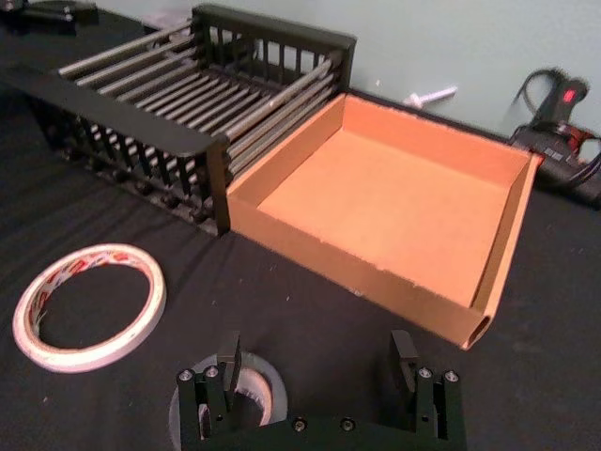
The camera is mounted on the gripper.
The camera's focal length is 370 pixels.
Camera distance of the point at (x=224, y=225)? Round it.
30 cm
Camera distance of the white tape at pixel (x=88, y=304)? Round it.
25 cm
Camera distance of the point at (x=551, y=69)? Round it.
38 cm
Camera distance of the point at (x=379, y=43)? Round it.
46 cm
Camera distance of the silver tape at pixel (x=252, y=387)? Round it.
21 cm
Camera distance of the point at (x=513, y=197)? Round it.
32 cm
